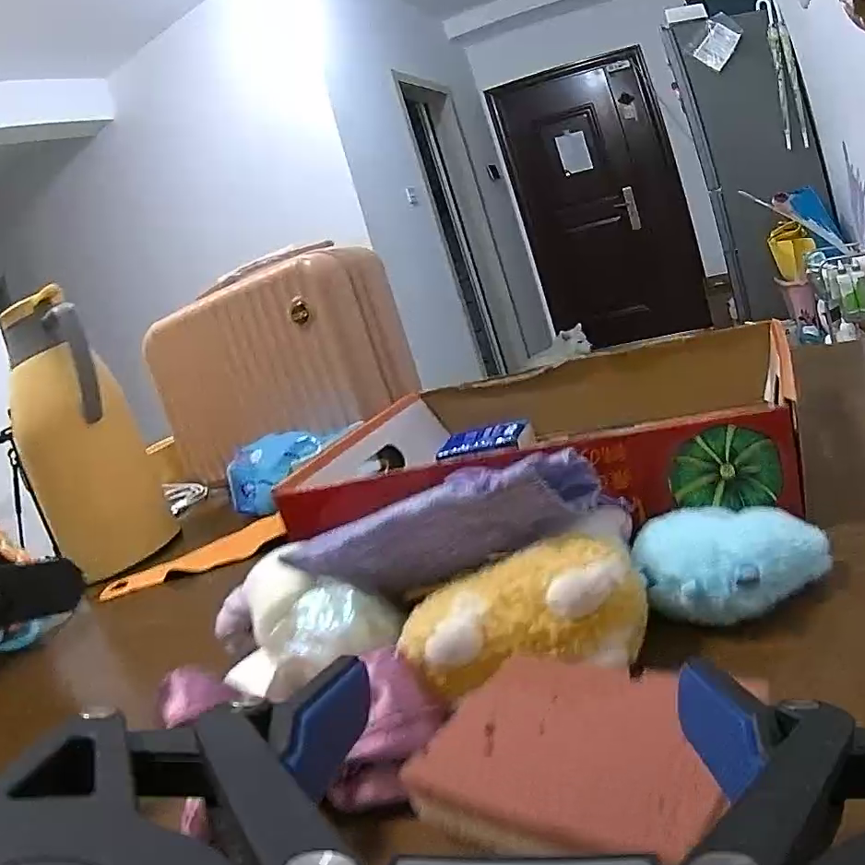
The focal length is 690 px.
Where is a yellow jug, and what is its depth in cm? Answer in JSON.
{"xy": [90, 472], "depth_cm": 60.1}
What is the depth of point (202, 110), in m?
2.706
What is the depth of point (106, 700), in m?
0.377
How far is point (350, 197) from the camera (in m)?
2.751
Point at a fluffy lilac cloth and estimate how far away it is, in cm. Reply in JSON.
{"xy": [479, 514], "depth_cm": 28.4}
